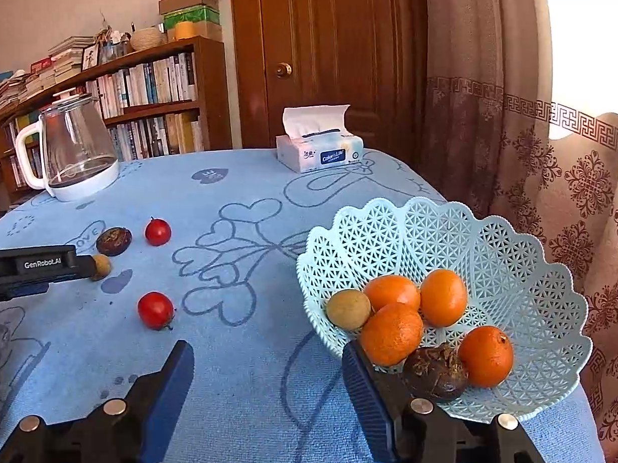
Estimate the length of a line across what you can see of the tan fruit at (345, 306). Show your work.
Actual size ≈ 2.6 cm
Endpoints: (331, 296), (366, 321)
Size in the image = sqrt((366 - 331)^2 + (321 - 296)^2) = 43 px
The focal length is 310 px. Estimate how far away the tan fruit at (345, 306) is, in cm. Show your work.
Distance from the camera = focal length * actual size / size in the image = 310 * 2.6 / 43 = 18.7 cm
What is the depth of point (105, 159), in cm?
49.6
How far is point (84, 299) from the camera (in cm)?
25.4
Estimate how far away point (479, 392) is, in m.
0.146
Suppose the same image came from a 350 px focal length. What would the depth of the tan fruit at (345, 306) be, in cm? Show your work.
Distance from the camera = focal length * actual size / size in the image = 350 * 2.6 / 43 = 21.2 cm
